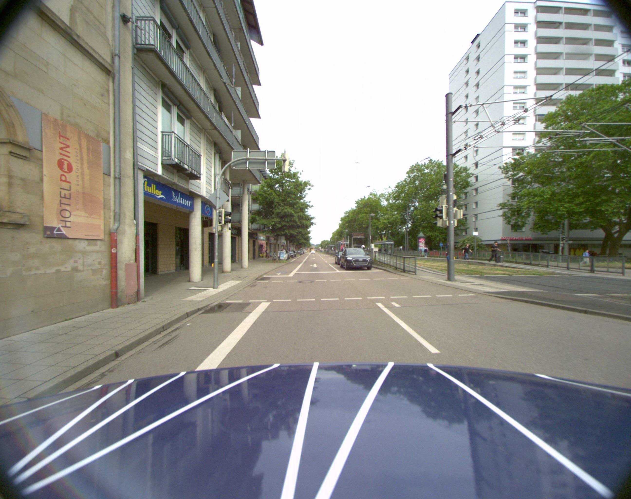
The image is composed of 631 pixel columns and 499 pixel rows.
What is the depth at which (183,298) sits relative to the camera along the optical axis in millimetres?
7468

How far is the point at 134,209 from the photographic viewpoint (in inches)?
238

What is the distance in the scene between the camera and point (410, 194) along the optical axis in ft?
163

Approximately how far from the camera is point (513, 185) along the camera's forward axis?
40.1m

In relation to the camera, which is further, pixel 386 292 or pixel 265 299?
pixel 386 292

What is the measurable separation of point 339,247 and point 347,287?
37.3 metres

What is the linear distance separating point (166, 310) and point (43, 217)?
3.05 metres

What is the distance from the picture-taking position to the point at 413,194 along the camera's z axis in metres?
49.7

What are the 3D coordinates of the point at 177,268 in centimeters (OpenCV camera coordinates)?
(-956, 115, 1525)

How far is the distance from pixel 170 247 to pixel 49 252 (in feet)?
35.1

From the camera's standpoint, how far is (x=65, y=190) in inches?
169

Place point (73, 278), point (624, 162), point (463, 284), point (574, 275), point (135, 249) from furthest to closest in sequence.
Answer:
point (624, 162) > point (574, 275) > point (463, 284) > point (135, 249) > point (73, 278)

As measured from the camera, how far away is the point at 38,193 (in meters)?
3.87

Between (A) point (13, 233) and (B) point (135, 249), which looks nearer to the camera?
(A) point (13, 233)

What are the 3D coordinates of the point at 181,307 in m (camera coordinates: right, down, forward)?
(-3.83, 1.56, 6.26)

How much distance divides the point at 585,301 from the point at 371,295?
6.03 m

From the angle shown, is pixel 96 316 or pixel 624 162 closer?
pixel 96 316

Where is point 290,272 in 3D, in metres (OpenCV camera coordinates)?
(-1.93, 1.48, 16.51)

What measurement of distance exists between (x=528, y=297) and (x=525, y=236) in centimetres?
4633

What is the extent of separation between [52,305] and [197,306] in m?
2.81

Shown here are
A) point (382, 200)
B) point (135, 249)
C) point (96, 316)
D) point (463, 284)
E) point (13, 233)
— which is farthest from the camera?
point (382, 200)

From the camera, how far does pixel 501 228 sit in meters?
40.7

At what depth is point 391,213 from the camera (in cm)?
5357
